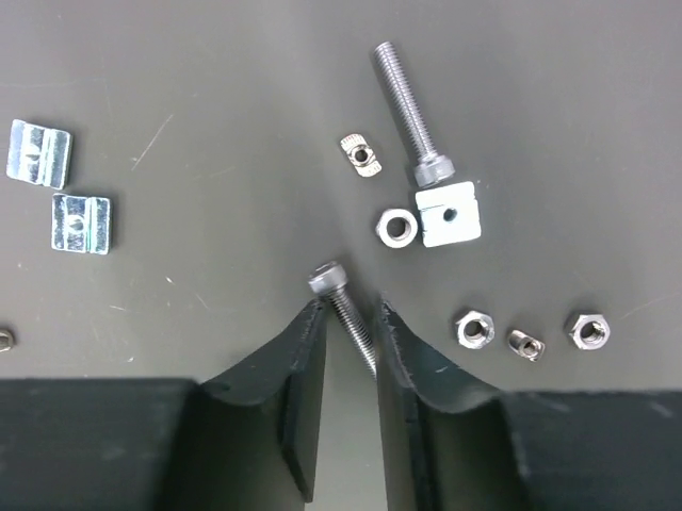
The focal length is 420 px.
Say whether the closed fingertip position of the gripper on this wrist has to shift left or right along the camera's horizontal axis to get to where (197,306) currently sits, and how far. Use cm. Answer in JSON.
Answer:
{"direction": "left", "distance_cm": 5.5}

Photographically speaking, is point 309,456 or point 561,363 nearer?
point 309,456

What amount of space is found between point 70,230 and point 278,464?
0.124m

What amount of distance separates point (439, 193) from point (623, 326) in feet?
0.283

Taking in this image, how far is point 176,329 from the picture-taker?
153 millimetres

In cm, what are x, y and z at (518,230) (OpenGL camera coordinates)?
(6.1, 0.9, -14.7)

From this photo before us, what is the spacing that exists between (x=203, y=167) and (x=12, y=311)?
3.55 inches

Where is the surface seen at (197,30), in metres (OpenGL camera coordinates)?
(-0.049, 0.075, -0.137)

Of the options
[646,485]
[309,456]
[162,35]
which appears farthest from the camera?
[162,35]

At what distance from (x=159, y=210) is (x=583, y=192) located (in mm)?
149

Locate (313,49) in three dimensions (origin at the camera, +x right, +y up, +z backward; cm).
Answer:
(-1.1, 6.9, -13.8)

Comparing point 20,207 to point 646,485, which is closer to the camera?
point 646,485

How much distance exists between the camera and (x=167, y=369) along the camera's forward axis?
15.5 cm

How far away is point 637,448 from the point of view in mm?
30

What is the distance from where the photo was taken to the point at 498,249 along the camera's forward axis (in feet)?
0.485

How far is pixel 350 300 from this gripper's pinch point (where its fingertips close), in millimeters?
3

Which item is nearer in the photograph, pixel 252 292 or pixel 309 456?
pixel 309 456

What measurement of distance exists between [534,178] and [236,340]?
121 millimetres

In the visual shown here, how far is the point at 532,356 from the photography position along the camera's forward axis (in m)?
0.151

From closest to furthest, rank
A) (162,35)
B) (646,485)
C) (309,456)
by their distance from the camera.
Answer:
(646,485), (309,456), (162,35)

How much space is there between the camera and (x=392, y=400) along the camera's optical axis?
6.4 cm

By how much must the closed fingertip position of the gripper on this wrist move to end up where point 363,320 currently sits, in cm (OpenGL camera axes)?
(0.5, -0.5, -0.3)

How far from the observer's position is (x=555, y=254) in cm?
14.8

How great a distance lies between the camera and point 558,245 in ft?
0.484

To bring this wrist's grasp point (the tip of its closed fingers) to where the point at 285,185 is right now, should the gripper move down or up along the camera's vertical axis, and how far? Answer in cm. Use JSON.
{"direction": "up", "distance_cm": 4.4}

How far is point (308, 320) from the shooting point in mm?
120

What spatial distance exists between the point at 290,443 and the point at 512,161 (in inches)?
4.75
